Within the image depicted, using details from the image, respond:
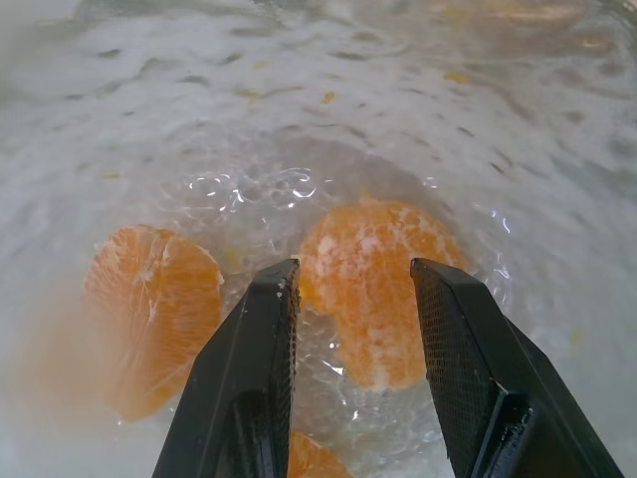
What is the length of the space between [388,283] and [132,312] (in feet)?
0.250

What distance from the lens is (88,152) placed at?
5.04 inches

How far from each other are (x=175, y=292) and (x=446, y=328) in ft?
0.256

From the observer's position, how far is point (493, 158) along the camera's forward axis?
121mm

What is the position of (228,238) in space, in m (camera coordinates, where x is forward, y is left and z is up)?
(0.135, 0.030, 0.001)

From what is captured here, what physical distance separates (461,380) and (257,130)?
9.7 cm

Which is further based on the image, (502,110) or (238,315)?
(502,110)

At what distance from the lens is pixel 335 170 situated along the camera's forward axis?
0.129m

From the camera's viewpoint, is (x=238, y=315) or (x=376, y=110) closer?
(x=238, y=315)

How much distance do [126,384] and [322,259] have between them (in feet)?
0.236

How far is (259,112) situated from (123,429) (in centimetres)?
11.5

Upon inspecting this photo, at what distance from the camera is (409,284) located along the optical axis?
11.8 centimetres

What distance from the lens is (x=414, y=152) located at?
0.125m

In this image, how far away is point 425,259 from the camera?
0.359 ft

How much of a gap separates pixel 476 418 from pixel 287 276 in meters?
0.050

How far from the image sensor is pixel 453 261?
4.99 inches

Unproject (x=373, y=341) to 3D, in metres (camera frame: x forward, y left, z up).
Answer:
(0.118, -0.018, -0.030)

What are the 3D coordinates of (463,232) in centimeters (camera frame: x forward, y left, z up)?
(12.6, -4.8, 0.3)

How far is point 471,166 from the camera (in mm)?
123

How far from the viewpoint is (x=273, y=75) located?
12.6 centimetres
